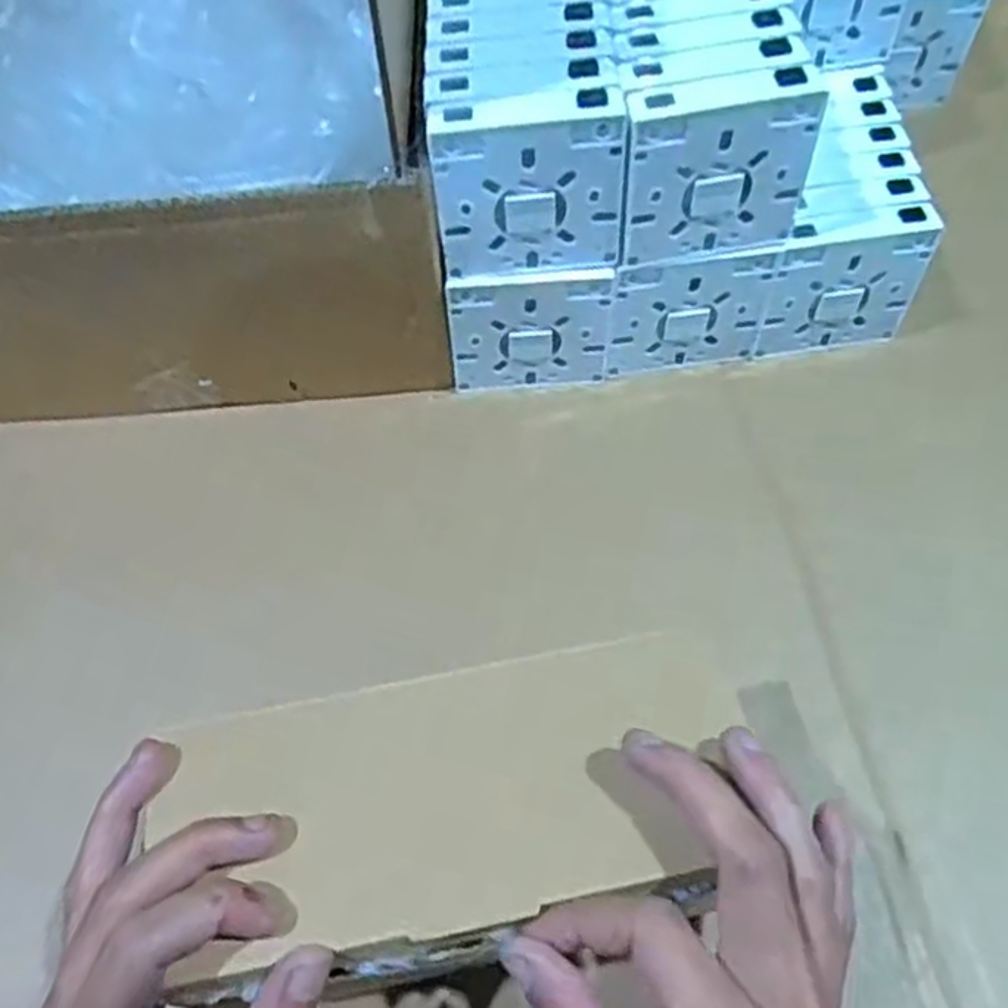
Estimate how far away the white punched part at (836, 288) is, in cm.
50.6
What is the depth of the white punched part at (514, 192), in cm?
42.8
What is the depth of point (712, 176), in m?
0.419
